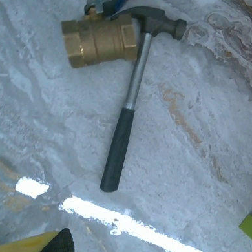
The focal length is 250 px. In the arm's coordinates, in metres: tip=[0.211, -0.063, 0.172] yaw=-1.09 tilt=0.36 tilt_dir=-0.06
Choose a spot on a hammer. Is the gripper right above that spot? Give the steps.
Hammer: at (125, 105)
Where the gripper would land: (132, 164)
Offset right in the picture ≈ -0.005 m
Offset up in the picture ≈ 0.057 m
Picture right, in the arm's axes = (cos(yaw), sin(yaw)) = (cos(-1.09), sin(-1.09)) = (0.462, -0.887)
Picture up, in the arm's axes = (-sin(yaw), cos(yaw)) = (0.887, 0.462)
Move = offset right · picture right + offset up · picture up = -0.005 · (0.462, -0.887) + 0.057 · (0.887, 0.462) = (0.048, 0.031) m
Target = tip + move = (0.211, -0.063) + (0.048, 0.031) = (0.259, -0.032) m
Length of the move = √(0.048² + 0.031²) = 0.057 m
Lined up (within 0.02 m)? 0.057 ≥ 0.02, so no
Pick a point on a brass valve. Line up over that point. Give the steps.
Brass valve: at (97, 41)
Where the gripper would land: (132, 164)
Offset right in the picture ≈ -0.027 m
Offset up in the picture ≈ 0.106 m
Picture right, in the arm's axes = (cos(yaw), sin(yaw)) = (cos(-1.09), sin(-1.09)) = (0.462, -0.887)
Picture up, in the arm's axes = (-sin(yaw), cos(yaw)) = (0.887, 0.462)
Move = offset right · picture right + offset up · picture up = -0.027 · (0.462, -0.887) + 0.106 · (0.887, 0.462) = (0.082, 0.073) m
Target = tip + move = (0.211, -0.063) + (0.082, 0.073) = (0.293, 0.010) m
Length of the move = √(0.082² + 0.073²) = 0.110 m
Already lined up (within 0.02 m)? 0.110 ≥ 0.02, so no
